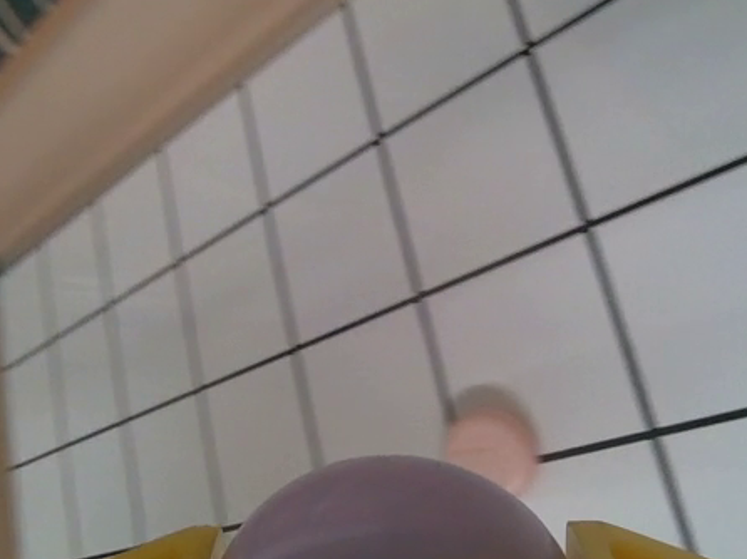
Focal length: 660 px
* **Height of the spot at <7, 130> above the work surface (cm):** 7.6
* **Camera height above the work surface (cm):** 30.6
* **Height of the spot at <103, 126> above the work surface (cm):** 1.9
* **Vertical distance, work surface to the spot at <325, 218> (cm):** 0.0
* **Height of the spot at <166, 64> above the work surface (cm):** 2.4
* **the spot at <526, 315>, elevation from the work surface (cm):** 0.0
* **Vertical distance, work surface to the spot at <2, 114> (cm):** 8.8
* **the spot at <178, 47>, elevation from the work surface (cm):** 2.7
